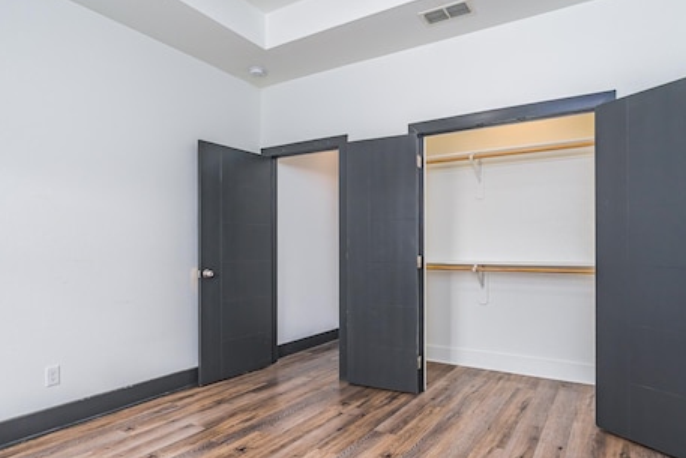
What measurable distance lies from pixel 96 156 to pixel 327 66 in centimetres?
215

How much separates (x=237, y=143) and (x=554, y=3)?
2.86 m

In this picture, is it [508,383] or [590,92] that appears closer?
[590,92]

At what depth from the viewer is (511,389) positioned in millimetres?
3640

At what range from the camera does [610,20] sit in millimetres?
3104

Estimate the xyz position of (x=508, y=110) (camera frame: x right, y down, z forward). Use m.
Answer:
(1.23, -0.87, 3.42)

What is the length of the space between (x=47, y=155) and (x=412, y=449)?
2931 mm

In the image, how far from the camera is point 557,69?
3.27m

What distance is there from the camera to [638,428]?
2564 mm

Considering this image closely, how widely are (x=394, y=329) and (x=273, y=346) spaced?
145cm

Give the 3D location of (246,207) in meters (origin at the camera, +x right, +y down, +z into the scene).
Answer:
(-0.91, -0.19, 4.30)

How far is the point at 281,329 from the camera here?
483cm

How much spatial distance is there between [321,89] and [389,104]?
76cm

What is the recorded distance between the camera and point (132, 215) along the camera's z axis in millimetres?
3438

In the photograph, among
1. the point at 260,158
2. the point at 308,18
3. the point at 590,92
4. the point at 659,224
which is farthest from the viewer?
the point at 260,158

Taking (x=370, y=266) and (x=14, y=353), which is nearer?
(x=14, y=353)

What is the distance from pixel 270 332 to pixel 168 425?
5.45 ft

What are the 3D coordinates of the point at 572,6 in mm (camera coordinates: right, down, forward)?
(1592, -1530, 3229)

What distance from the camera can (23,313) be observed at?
276cm

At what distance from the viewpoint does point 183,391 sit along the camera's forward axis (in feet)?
12.1

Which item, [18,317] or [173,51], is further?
[173,51]

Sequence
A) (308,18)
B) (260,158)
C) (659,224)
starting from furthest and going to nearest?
1. (260,158)
2. (308,18)
3. (659,224)

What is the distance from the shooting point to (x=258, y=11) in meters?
3.82
